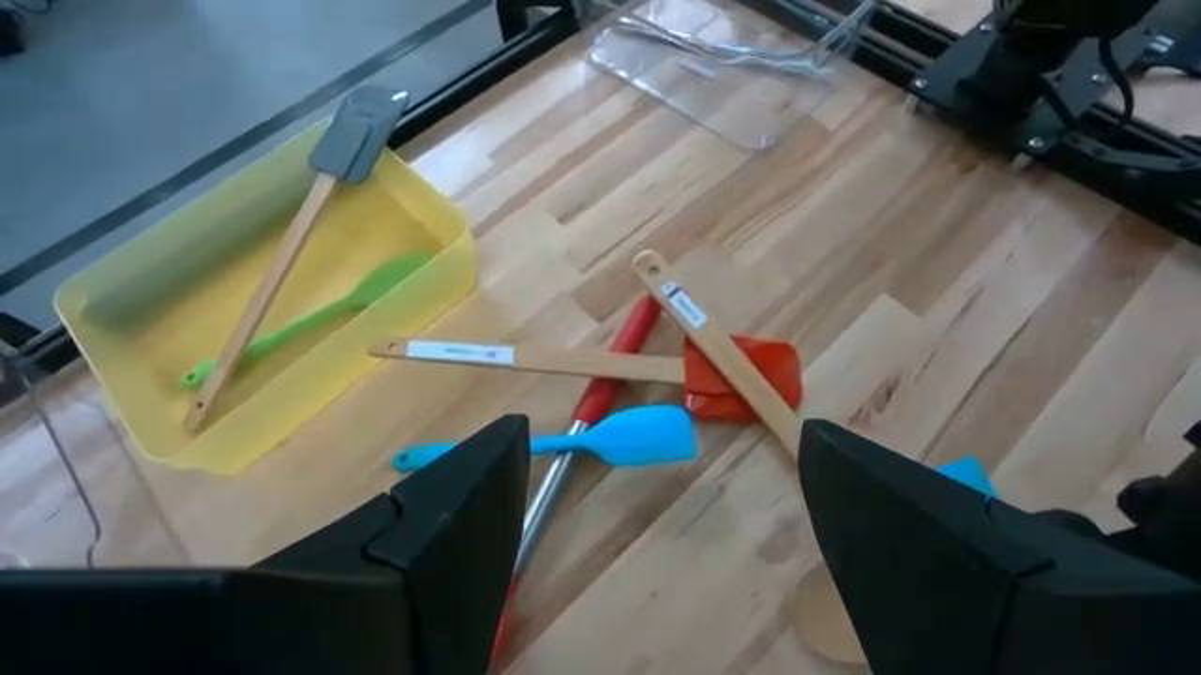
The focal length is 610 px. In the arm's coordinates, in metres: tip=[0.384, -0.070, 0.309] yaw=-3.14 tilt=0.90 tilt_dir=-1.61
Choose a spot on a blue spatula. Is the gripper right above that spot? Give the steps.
Blue spatula: at (610, 441)
Where the gripper would land: (599, 632)
Offset right in the image ~ 0.005 m
Offset up in the image ~ 0.109 m
Image right, in the arm's axes = (cos(yaw), sin(yaw)) = (cos(-3.14), sin(-3.14)) = (-1.000, -0.002)
Image up, in the arm's axes = (-sin(yaw), cos(yaw)) = (0.002, -1.000)
Move = offset right * image right + offset up * image up = 0.005 * (-1.000, -0.002) + 0.109 * (0.002, -1.000) = (-0.005, -0.109) m
New position = tip + move = (0.384, -0.070) + (-0.005, -0.109) = (0.379, -0.179) m
Distance to move = sqrt((-0.005)**2 + (-0.109)**2) = 0.109 m
Lined up (within 0.02 m)? 0.109 >= 0.02, so no
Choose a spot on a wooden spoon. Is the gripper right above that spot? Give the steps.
Wooden spoon: at (723, 366)
Where the gripper would land: (599, 632)
Offset right in the image ~ 0.083 m
Offset up in the image ~ 0.163 m
Image right, in the arm's axes = (cos(yaw), sin(yaw)) = (cos(-3.14), sin(-3.14)) = (-1.000, -0.002)
Image up, in the arm's axes = (-sin(yaw), cos(yaw)) = (0.002, -1.000)
Move = offset right * image right + offset up * image up = 0.083 * (-1.000, -0.002) + 0.163 * (0.002, -1.000) = (-0.083, -0.163) m
New position = tip + move = (0.384, -0.070) + (-0.083, -0.163) = (0.301, -0.233) m
Distance to move = sqrt((-0.083)**2 + (-0.163)**2) = 0.183 m
Lined up (within 0.02 m)? 0.183 >= 0.02, so no
